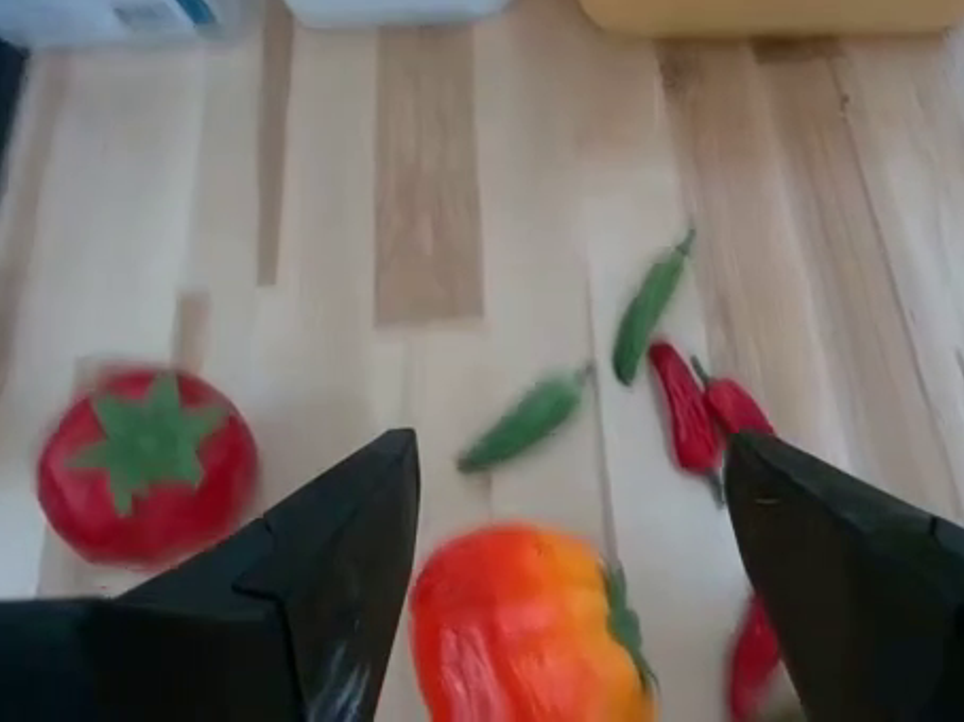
Reading across the image the way English is read, which one comes later, the red tomato @ (145, 463) or the orange pepper @ (523, 627)?
The orange pepper.
Sweeping the red tomato @ (145, 463) farther from the orange pepper @ (523, 627): fingers go on which side of the red tomato @ (145, 463), left or right, in the camera view?
Right.
A curtain is lowered over the photo from its top edge. Which of the red tomato @ (145, 463) or the orange pepper @ (523, 627) gets covered first?
The red tomato.
